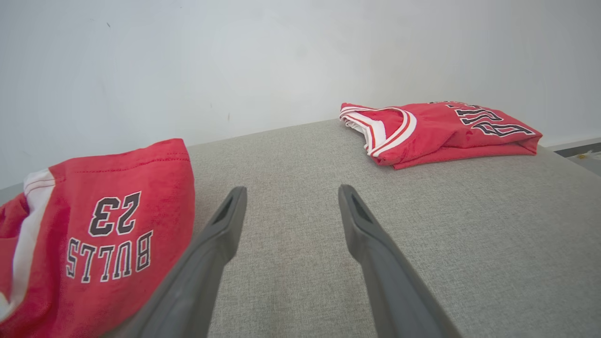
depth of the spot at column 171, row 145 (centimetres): 19.8
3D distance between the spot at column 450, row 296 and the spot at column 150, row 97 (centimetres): 67.8
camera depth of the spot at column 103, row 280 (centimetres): 15.5
